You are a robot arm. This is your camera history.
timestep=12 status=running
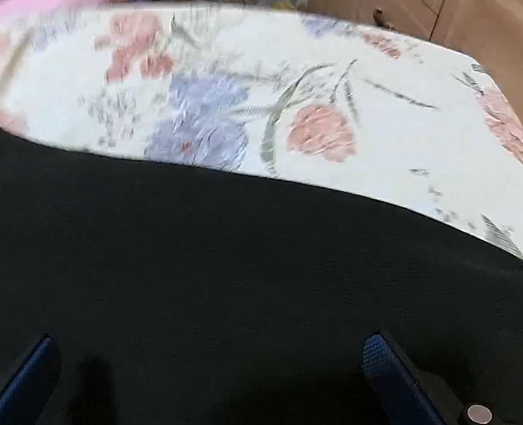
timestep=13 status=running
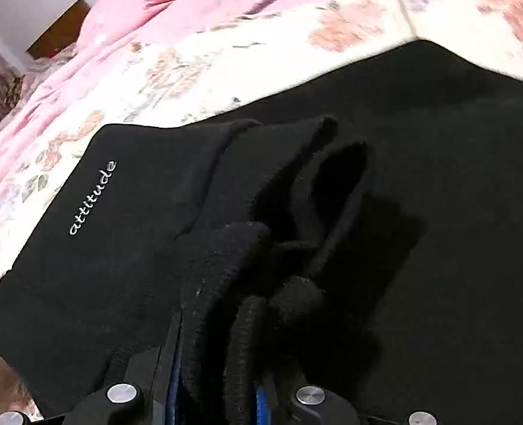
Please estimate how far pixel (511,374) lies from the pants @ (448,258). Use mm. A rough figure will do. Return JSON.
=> {"result_mm": 59}
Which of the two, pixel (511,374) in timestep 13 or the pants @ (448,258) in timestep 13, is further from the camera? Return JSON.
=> {"result": "pants @ (448,258) in timestep 13"}
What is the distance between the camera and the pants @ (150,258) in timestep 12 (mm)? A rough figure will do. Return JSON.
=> {"result_mm": 150}
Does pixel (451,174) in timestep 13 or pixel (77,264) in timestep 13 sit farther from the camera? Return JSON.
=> {"result": "pixel (77,264) in timestep 13"}
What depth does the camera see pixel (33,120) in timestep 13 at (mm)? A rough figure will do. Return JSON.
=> {"result_mm": 1048}
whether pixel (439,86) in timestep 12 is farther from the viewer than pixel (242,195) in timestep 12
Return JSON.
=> {"result": true}
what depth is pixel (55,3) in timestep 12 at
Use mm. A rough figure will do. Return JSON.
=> {"result_mm": 699}
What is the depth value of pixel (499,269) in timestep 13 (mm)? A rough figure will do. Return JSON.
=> {"result_mm": 132}
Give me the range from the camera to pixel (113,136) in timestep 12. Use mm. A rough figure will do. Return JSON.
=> {"result_mm": 230}
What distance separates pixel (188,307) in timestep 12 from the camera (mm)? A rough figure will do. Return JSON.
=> {"result_mm": 138}
